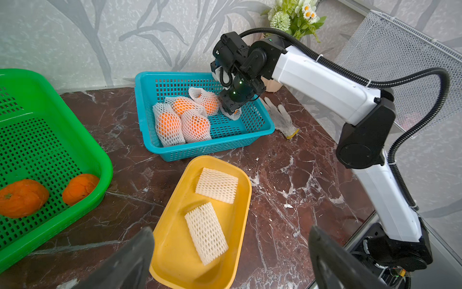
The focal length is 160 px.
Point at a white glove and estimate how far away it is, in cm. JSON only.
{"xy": [281, 118], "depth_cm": 67.7}
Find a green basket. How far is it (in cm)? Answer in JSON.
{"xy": [50, 151], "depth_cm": 37.1}
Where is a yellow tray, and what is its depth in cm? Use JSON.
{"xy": [177, 269], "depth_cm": 32.0}
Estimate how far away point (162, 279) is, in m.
0.264
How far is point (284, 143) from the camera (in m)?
0.609
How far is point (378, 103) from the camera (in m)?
0.261
